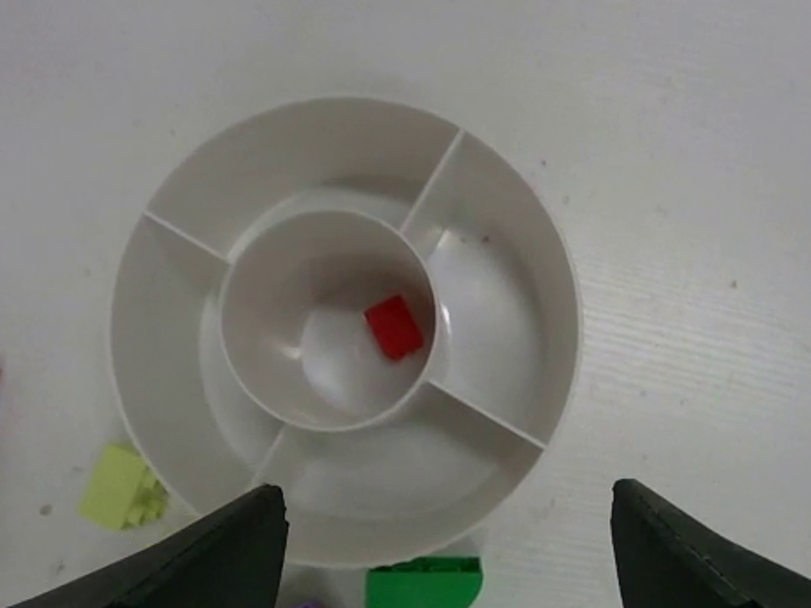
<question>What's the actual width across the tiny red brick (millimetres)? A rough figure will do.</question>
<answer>16 mm</answer>
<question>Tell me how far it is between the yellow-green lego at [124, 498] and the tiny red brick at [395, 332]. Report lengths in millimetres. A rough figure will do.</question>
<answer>128 mm</answer>
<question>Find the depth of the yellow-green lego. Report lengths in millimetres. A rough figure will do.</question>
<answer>275 mm</answer>
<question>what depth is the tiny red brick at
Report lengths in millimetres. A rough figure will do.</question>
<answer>268 mm</answer>
